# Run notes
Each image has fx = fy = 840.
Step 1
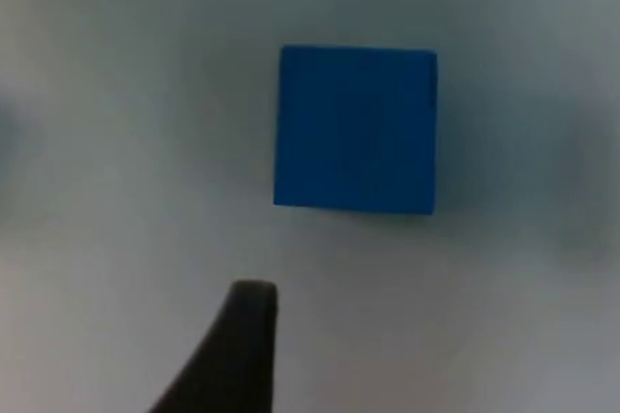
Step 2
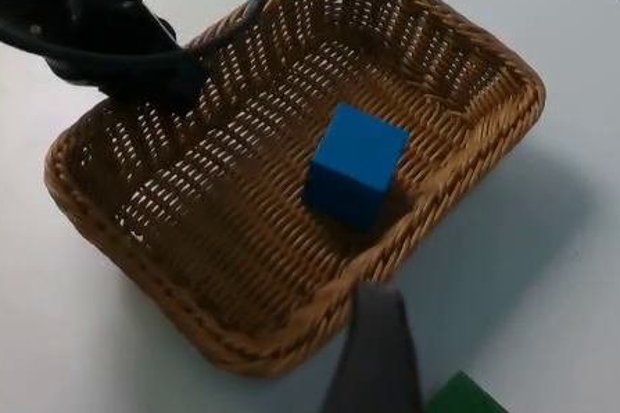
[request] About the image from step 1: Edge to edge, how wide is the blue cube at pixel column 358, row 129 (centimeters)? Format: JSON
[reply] {"answer_cm": 4.9}
